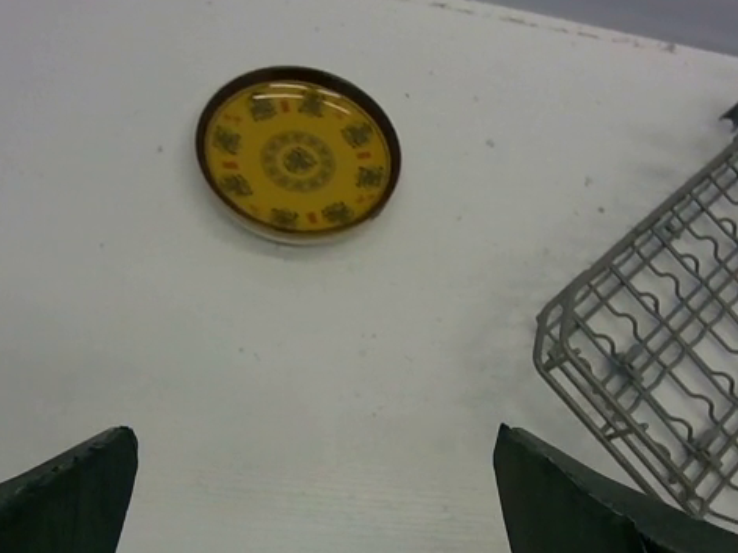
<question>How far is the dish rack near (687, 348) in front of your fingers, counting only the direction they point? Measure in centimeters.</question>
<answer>24.3 centimeters.</answer>
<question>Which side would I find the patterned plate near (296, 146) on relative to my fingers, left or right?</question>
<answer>Left.</answer>
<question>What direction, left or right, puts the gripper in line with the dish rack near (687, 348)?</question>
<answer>Right.</answer>
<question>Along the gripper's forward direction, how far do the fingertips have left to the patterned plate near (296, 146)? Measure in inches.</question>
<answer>13.9 inches.</answer>
